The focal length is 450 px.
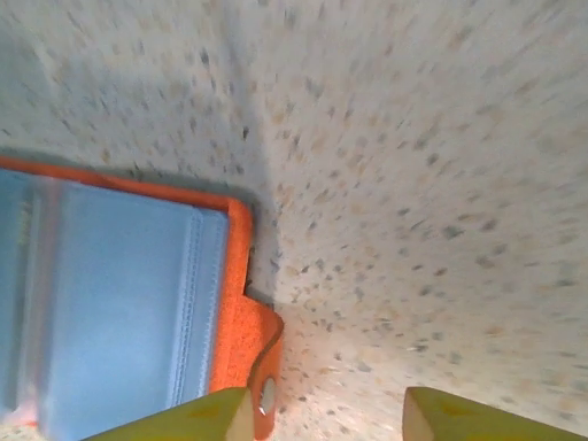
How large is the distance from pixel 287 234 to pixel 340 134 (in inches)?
1.37

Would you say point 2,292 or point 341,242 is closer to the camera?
point 341,242

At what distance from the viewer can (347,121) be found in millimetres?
135

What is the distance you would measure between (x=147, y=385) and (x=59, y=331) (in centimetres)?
4.0

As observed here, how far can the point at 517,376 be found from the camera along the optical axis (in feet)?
0.386

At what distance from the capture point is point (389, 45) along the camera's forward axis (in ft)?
0.429

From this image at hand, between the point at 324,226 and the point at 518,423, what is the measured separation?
3.18 inches

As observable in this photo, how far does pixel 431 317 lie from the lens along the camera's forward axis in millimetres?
126

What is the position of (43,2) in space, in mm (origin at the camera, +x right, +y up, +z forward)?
(-95, 82, 179)

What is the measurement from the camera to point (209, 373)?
0.146m

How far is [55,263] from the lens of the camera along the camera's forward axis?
162mm

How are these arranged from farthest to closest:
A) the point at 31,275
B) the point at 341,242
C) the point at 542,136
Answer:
1. the point at 31,275
2. the point at 341,242
3. the point at 542,136

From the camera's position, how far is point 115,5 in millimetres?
167

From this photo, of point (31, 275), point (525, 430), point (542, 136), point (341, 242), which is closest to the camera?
point (525, 430)

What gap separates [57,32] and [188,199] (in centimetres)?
8.8

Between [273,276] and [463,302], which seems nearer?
[463,302]

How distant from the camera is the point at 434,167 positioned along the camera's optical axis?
4.96 inches

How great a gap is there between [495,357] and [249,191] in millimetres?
89

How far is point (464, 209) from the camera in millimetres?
123

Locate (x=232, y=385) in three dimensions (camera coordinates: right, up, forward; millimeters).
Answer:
(-20, -54, 147)

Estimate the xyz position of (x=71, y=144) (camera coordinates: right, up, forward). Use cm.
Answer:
(-8.3, 2.9, 17.5)

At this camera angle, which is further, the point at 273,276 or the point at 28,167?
the point at 28,167

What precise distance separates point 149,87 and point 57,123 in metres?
0.044
